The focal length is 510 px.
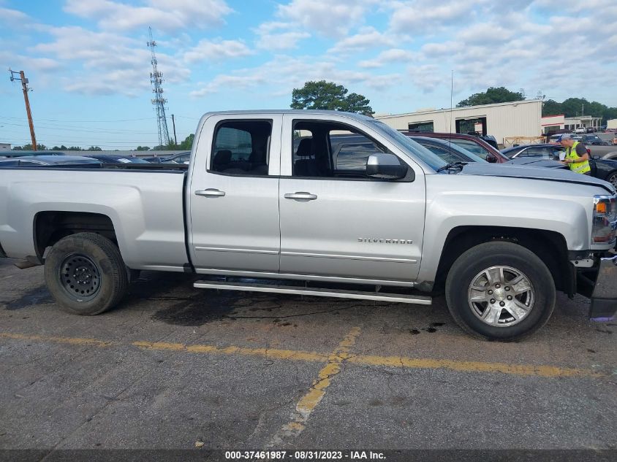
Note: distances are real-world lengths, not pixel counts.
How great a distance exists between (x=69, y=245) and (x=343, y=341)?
9.53ft

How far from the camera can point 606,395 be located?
11.0 ft

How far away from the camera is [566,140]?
391 inches

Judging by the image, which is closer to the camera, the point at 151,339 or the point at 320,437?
the point at 320,437

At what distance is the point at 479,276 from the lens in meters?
4.16

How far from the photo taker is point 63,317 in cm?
524

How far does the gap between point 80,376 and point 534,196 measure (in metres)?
3.78

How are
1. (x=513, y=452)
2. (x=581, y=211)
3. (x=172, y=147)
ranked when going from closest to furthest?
(x=513, y=452), (x=581, y=211), (x=172, y=147)

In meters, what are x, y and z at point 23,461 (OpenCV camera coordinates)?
(-1.58, 1.28, 2.82)

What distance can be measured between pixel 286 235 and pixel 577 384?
2524 millimetres

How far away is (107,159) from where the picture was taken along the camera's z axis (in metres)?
17.8

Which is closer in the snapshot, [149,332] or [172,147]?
[149,332]

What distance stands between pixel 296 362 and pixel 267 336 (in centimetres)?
63

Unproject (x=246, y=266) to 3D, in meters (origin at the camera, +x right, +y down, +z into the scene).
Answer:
(-0.58, 0.33, 4.76)

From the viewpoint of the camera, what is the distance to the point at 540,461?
2685mm

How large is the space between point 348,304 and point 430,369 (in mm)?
1624

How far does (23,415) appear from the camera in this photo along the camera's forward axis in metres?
3.31

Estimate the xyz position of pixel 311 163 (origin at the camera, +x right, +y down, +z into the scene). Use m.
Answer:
(0.03, -0.65, 4.88)

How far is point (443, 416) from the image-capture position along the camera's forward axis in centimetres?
315

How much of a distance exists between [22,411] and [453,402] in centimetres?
285

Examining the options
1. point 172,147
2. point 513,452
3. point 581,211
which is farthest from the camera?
point 172,147

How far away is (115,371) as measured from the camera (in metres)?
3.91

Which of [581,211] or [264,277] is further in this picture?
[264,277]
